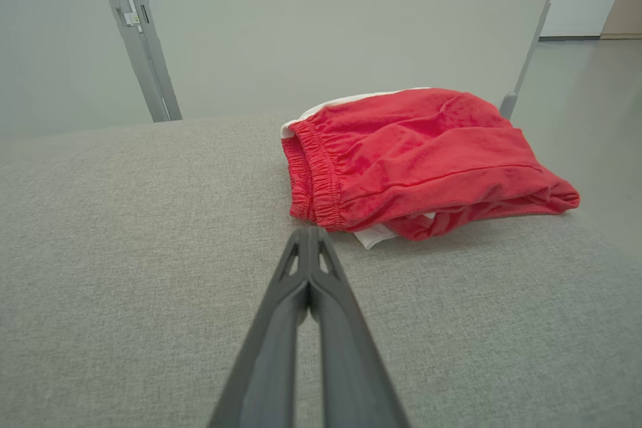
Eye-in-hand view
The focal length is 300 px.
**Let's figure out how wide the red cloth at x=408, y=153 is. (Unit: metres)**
Just about 0.171 m.

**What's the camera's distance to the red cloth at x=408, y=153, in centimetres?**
I'd say 20.1 cm.

